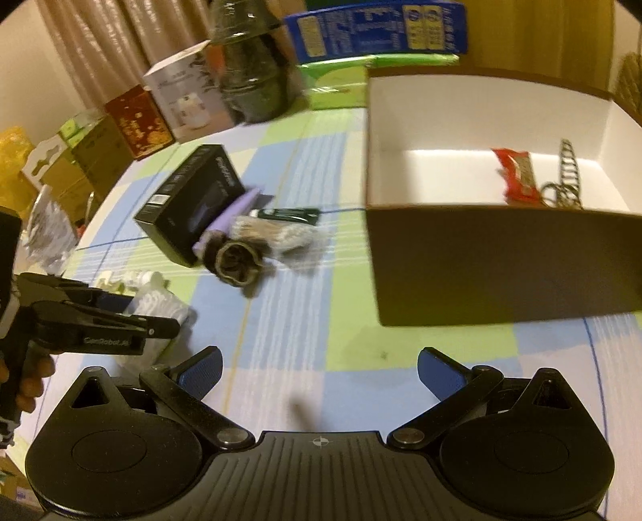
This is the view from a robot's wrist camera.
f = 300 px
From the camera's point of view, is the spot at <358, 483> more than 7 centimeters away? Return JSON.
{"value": false}
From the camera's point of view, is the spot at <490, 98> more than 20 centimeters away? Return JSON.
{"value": true}
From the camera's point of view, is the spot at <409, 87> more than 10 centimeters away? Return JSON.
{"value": true}
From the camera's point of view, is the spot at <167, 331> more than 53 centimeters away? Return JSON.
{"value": false}
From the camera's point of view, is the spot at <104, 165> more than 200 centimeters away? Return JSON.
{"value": false}
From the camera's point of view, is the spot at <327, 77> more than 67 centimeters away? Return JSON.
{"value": false}
